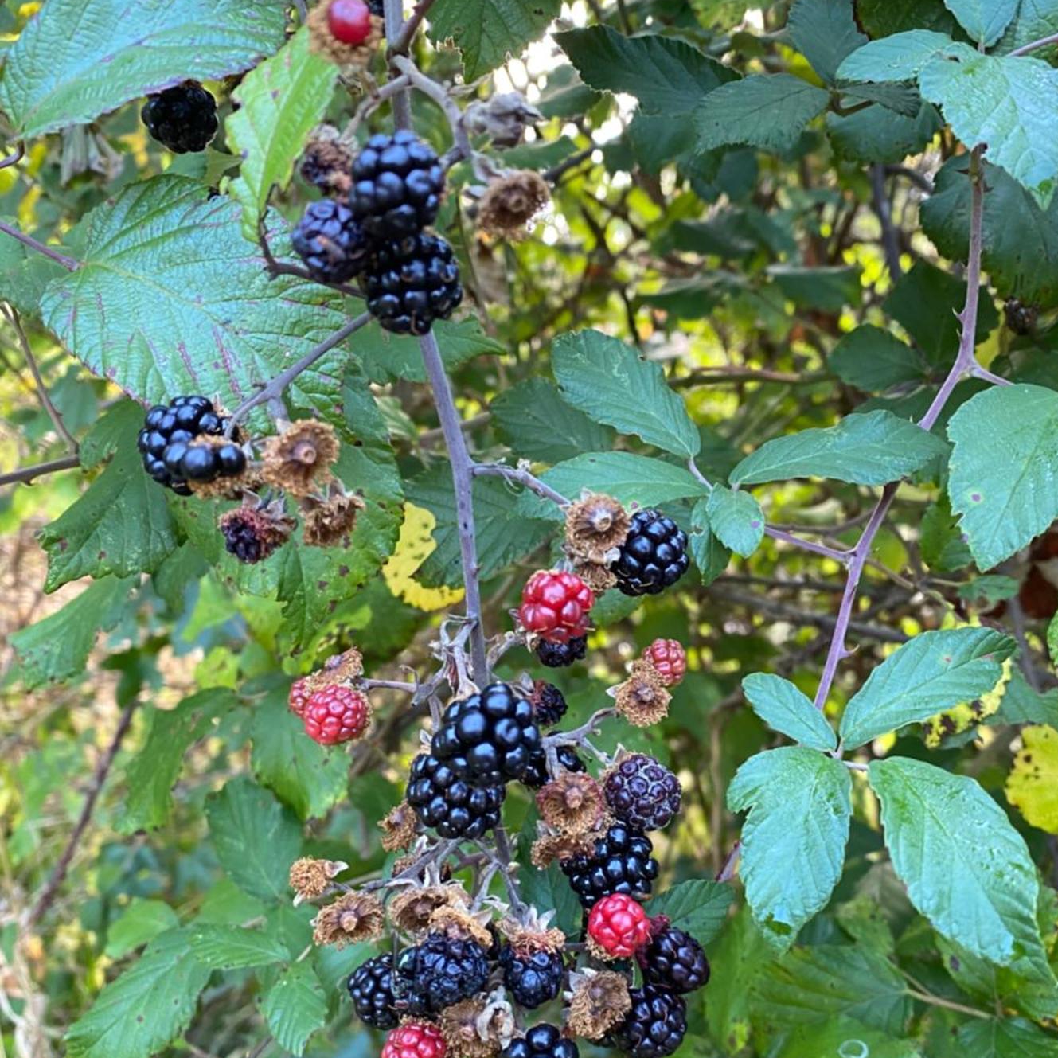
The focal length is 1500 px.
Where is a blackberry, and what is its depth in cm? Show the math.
Position in the image: (489, 734)
Edge pixels: (431, 739), (536, 729)
Apparent size = sqrt((536 - 431)^2 + (739 - 729)^2) = 105 px
True size ≈ 2.0 cm
Distance from the camera = focal length * true size / apparent size = 1500 * 2.0 / 105 = 28.6 cm
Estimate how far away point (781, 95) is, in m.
0.406
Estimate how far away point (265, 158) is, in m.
0.266
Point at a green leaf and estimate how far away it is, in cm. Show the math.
Position in the image: (185, 299)
Edge pixels: (70, 251), (342, 366)
Apparent size = sqrt((342 - 70)^2 + (366 - 251)^2) = 295 px
True size ≈ 6.3 cm
Distance from the camera = focal length * true size / apparent size = 1500 * 6.3 / 295 = 32.0 cm
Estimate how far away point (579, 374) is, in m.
0.358
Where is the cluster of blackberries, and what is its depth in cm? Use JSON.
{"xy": [387, 236], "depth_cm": 26.3}
